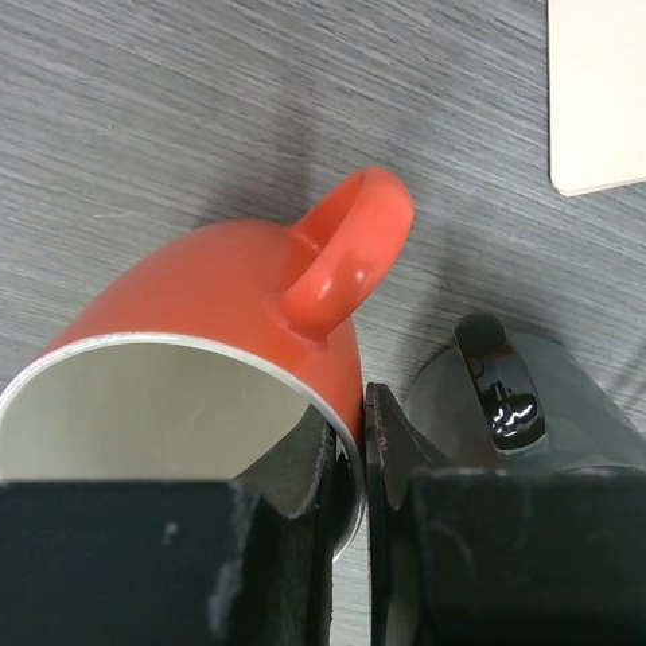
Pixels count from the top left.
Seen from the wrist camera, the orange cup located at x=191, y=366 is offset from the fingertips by 5.6 cm to the left.
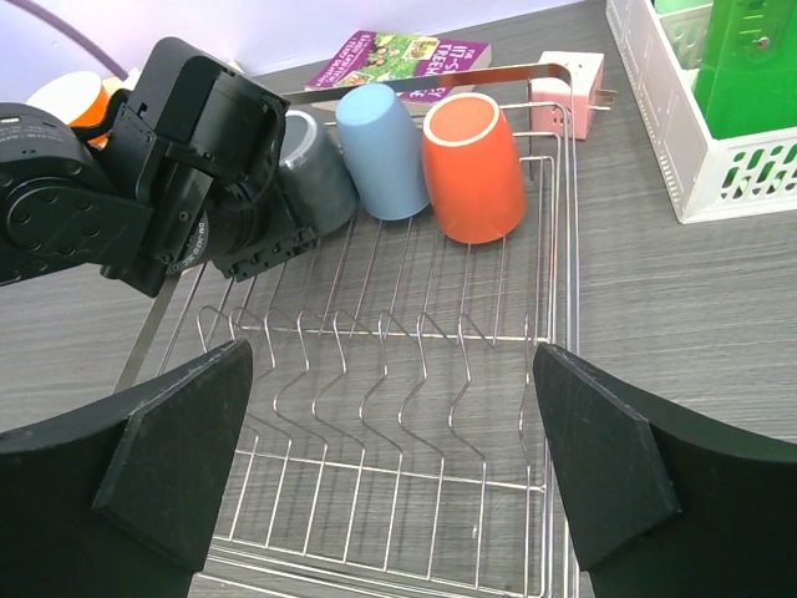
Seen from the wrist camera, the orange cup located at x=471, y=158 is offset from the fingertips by 5.4 cm to the right.
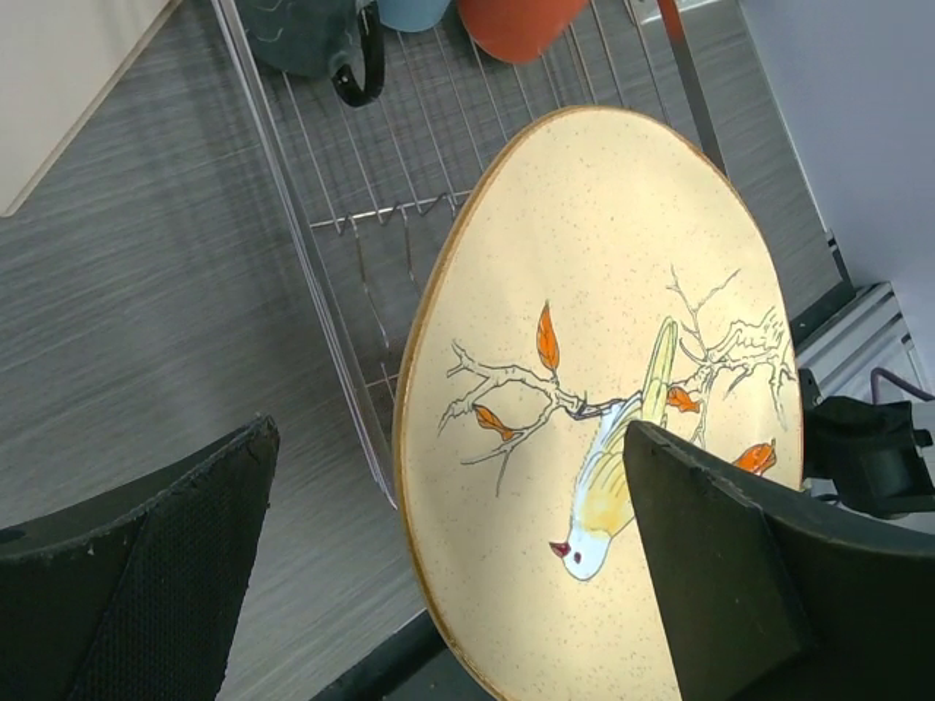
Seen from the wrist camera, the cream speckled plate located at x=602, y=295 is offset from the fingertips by 4.8 cm to the right.
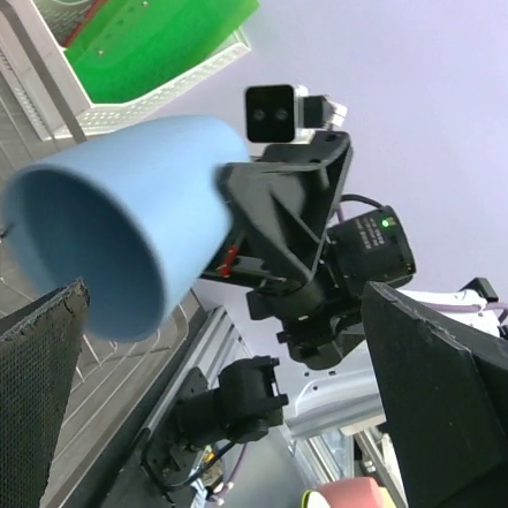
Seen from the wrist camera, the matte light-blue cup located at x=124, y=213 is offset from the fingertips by 3.3 cm to the left.
